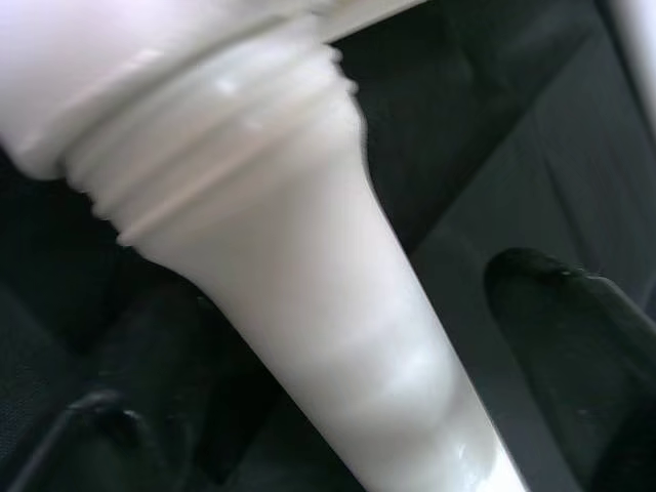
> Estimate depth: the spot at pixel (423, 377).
0.08 m
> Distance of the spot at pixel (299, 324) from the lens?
0.07 m
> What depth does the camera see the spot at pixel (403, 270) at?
0.08 m
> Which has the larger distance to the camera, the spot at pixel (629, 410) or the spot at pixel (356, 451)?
the spot at pixel (356, 451)
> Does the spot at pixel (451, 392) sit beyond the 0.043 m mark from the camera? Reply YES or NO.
YES
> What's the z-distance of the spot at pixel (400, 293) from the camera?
0.08 m
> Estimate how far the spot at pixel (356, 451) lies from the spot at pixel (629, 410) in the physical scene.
0.05 m
